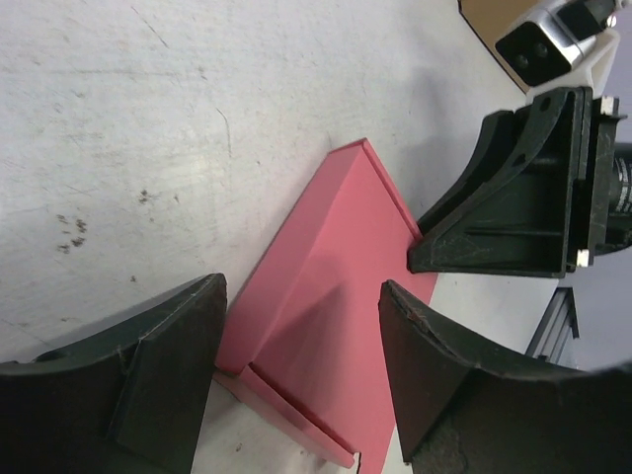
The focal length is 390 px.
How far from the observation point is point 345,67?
228 millimetres

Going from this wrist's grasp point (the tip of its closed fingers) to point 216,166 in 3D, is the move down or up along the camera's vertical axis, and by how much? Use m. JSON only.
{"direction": "up", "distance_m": 0.047}

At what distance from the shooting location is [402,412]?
0.106m

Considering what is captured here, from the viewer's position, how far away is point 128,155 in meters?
0.131

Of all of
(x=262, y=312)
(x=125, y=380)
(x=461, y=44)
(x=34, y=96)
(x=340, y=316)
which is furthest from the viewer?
(x=461, y=44)

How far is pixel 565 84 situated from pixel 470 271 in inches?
5.13

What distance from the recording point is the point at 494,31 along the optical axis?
1.295 feet

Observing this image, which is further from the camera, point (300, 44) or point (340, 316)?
point (300, 44)

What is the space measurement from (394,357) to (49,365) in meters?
0.087

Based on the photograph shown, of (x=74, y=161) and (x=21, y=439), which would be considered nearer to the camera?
(x=21, y=439)

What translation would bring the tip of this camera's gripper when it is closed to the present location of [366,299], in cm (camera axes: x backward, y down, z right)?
(-3.3, 1.0, 3.0)

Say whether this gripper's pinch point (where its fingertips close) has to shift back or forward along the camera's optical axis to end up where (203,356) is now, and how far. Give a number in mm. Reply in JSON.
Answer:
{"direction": "back", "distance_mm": 29}

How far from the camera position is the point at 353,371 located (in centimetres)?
16.9

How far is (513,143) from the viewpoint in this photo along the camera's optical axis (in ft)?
0.801

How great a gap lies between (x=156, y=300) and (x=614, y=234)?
24.9 cm

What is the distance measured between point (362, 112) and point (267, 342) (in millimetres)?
161

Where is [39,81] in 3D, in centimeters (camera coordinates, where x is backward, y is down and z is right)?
(-11.3, -4.7, -8.1)

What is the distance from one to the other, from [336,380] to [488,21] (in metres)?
0.393

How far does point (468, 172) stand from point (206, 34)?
0.566ft

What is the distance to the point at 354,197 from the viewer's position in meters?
0.184

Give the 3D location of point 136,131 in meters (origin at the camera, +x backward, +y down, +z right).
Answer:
(-0.133, -0.038, -0.061)

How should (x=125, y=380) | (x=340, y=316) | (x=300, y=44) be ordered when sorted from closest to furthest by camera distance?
(x=125, y=380)
(x=340, y=316)
(x=300, y=44)

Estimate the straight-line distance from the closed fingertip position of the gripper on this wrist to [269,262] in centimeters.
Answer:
2.2

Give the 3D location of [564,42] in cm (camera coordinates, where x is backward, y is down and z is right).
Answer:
(-22.0, -11.4, 14.4)

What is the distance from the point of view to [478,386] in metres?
0.058

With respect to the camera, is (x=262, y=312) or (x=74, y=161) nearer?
(x=74, y=161)

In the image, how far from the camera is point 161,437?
0.089 m
